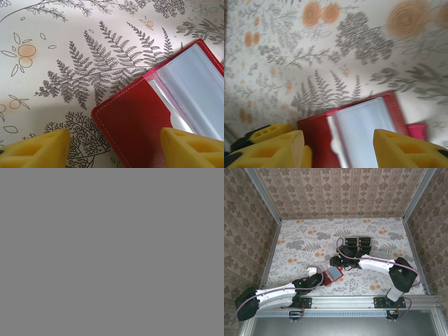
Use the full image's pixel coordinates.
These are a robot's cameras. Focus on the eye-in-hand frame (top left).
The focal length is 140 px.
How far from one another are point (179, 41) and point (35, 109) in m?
0.163

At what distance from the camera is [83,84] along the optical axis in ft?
0.381

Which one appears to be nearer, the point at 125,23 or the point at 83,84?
the point at 83,84

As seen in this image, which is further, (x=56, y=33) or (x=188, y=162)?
(x=56, y=33)

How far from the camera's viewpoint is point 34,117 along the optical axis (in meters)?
0.101

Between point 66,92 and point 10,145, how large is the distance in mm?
51

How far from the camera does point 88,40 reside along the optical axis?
127 millimetres

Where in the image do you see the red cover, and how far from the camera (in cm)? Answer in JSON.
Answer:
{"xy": [140, 122], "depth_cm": 10.8}

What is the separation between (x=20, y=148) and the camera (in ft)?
0.221

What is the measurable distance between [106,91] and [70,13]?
0.267ft

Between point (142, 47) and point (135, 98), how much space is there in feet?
0.190

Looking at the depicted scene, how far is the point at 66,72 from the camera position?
0.115 m

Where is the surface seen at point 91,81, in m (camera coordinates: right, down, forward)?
(-0.019, -0.002, 0.119)

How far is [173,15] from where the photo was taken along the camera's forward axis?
0.540ft

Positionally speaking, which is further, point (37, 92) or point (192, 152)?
point (37, 92)

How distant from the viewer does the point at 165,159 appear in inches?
3.41

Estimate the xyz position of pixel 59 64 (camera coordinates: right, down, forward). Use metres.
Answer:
(-0.046, -0.017, 0.115)

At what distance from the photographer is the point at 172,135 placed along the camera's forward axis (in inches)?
3.02
